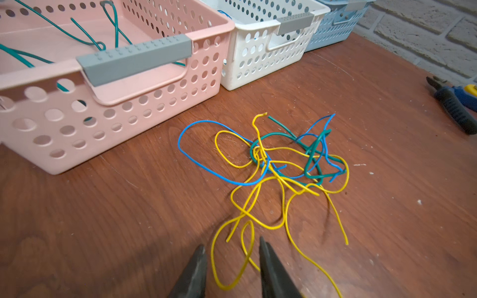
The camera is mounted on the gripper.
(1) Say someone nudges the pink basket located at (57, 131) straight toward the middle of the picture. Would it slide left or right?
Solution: Right
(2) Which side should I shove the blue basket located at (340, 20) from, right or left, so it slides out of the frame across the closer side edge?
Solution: Left
